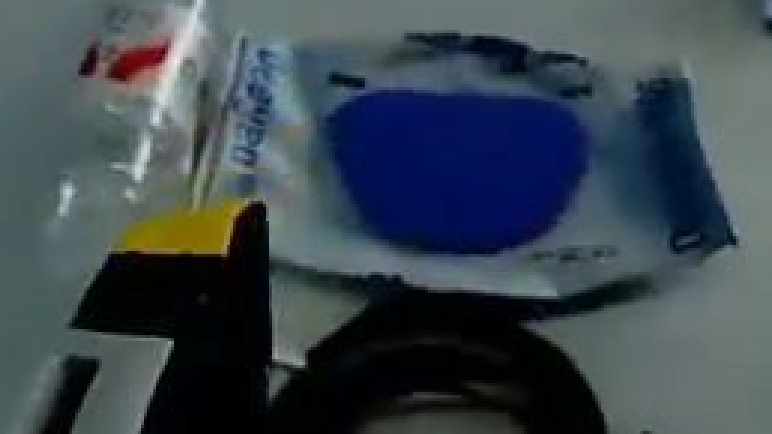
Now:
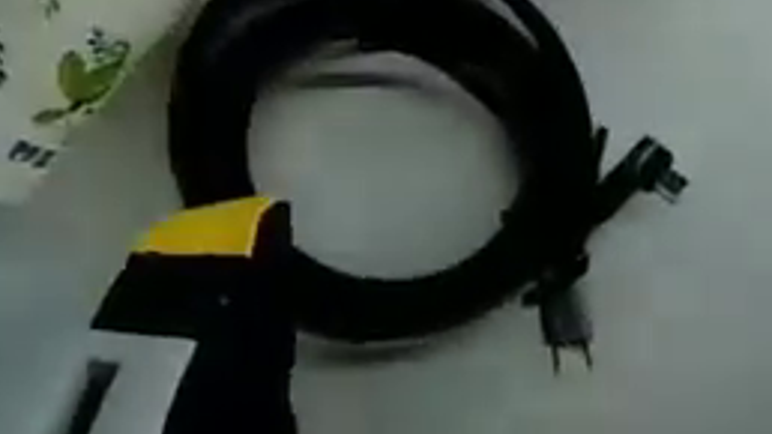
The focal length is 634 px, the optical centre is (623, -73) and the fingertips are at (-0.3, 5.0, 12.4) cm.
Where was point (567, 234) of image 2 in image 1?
out of view
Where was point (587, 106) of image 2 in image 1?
[603, 420]
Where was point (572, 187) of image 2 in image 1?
out of view
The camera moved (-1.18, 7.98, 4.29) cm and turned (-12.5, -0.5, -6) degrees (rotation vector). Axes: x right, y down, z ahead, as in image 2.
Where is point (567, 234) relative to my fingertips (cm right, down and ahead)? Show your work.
In image 1: out of view, so can't triangulate
Estimated depth ≈ 13.4 cm
Right of the camera ≈ -1.3 cm
Down from the camera ≈ 7.1 cm
Offset = (right, down, depth) − fingertips = (-1.3, 7.1, 13.4) − (-0.3, 5.0, 12.4) = (-1.0, 2.1, 1.0) cm
If I closed now, would that point be between the fingertips? no
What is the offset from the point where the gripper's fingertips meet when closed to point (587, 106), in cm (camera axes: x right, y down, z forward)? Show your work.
In image 1: (603, 420)
Lens distortion: too large to triangulate
Estimated depth ≈ 15.7 cm
Right of the camera ≈ -0.9 cm
Down from the camera ≈ 4.6 cm
Offset = (right, down, depth) − fingertips = (-0.9, 4.6, 15.7) − (-0.3, 5.0, 12.4) = (-0.6, -0.4, 3.3) cm
If I closed now, would that point be between the fingertips? no
